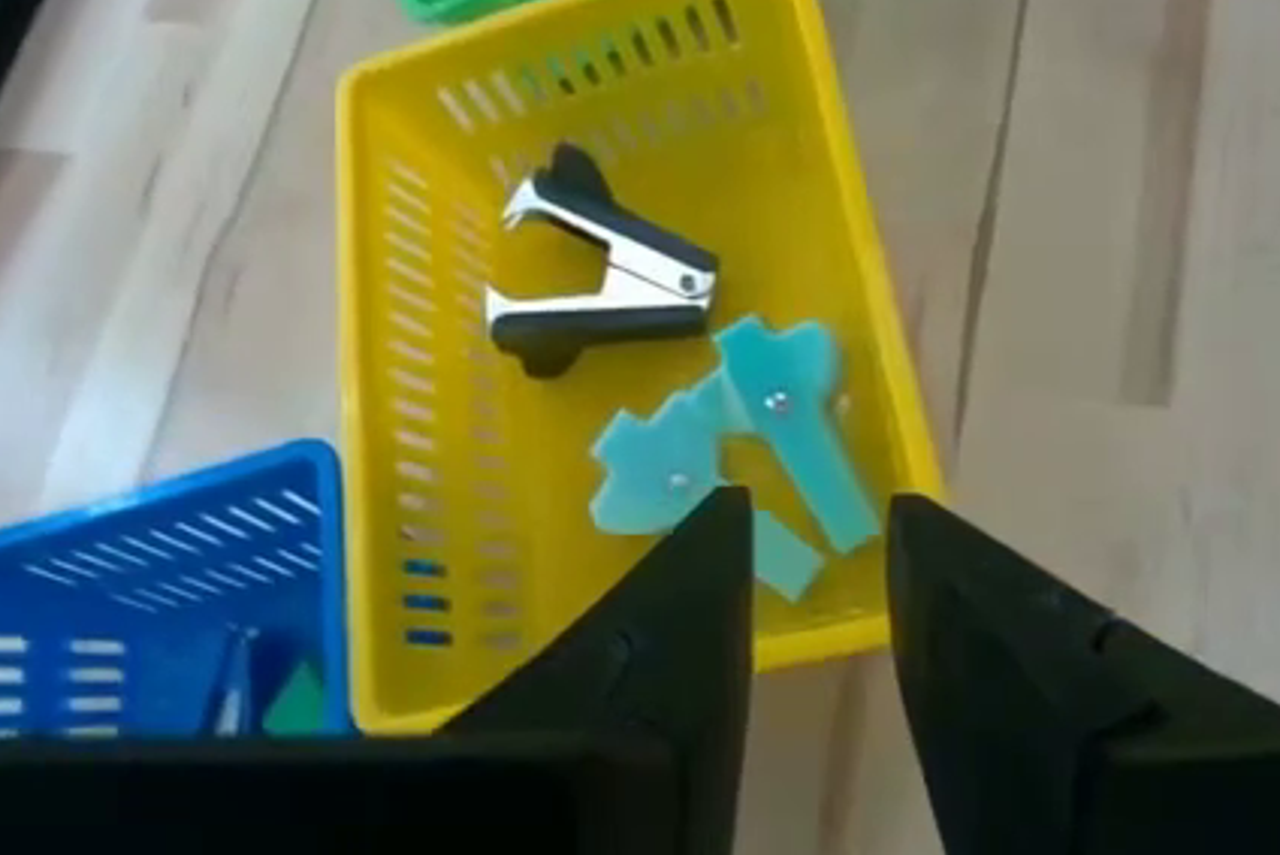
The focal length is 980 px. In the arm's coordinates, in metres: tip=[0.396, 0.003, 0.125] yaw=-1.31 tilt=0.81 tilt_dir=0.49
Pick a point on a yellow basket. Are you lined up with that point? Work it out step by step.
Yellow basket: pixel (665, 67)
Spot straight below the gripper: (874, 622)
Gap right in the picture ≈ -0.043 m
Gap up in the picture ≈ 0.134 m
Picture right, in the arm's axes = (cos(yaw), sin(yaw)) = (cos(-1.31), sin(-1.31)) = (0.258, -0.966)
Picture up, in the arm's axes = (-sin(yaw), cos(yaw)) = (0.966, 0.258)
Move = gap right × picture right + gap up × picture up = -0.043 × (0.258, -0.966) + 0.134 × (0.966, 0.258) = (0.118, 0.076) m
New position = tip + move = (0.396, 0.003) + (0.118, 0.076) = (0.514, 0.079) m
Distance to move = √(0.118² + 0.076²) = 0.140 m
Lined up (within 0.02 m)? 0.140 ≥ 0.02, so no
